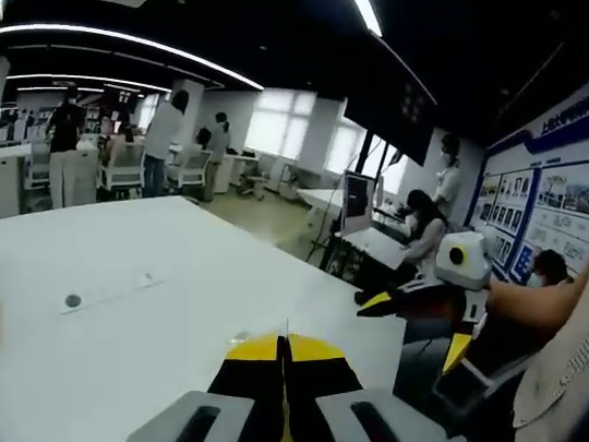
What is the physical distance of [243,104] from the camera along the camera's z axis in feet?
18.046

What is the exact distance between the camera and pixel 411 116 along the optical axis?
2.684 feet

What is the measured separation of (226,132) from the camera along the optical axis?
3.421 metres

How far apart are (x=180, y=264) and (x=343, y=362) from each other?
617mm

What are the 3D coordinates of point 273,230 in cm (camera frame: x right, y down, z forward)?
(-30.3, 13.9, 328.5)

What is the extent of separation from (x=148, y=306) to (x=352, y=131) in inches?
195.02

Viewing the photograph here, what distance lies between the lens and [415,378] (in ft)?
2.480

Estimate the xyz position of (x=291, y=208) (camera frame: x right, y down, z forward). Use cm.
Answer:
(-5.5, -24.6, 472.4)

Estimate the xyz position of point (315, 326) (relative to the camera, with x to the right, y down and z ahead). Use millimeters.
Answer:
(53, 253, 512)

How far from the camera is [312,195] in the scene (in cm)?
228.6

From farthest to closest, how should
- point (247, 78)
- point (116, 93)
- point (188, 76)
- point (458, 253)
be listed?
point (188, 76) → point (247, 78) → point (116, 93) → point (458, 253)

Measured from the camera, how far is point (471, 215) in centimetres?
327.1

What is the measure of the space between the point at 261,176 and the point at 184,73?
3.647m

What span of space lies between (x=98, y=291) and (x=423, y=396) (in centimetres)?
130.9

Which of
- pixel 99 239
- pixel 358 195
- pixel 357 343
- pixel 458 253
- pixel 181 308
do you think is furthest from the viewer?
pixel 358 195

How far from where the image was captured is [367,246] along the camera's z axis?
0.846 metres

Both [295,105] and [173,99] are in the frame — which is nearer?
[173,99]

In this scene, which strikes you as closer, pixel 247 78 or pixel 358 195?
pixel 358 195

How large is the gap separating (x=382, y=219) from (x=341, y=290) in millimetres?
1147

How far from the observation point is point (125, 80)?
3878 millimetres

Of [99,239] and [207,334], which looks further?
[99,239]

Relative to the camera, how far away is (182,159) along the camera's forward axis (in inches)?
107.90

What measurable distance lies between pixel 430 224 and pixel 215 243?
154.4 centimetres
